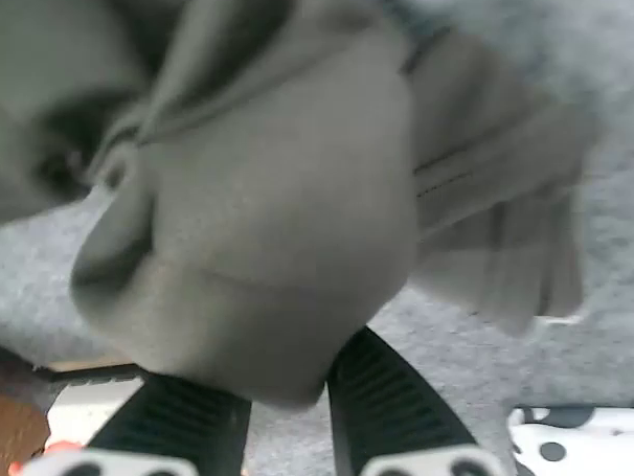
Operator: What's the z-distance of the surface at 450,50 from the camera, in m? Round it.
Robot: about 0.13m
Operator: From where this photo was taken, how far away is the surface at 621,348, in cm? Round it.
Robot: about 20cm
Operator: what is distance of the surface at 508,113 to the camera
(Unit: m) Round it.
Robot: about 0.14m
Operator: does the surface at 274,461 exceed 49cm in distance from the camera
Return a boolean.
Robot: false
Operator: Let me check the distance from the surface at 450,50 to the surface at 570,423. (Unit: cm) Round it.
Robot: about 18cm
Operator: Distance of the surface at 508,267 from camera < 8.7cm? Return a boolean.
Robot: false
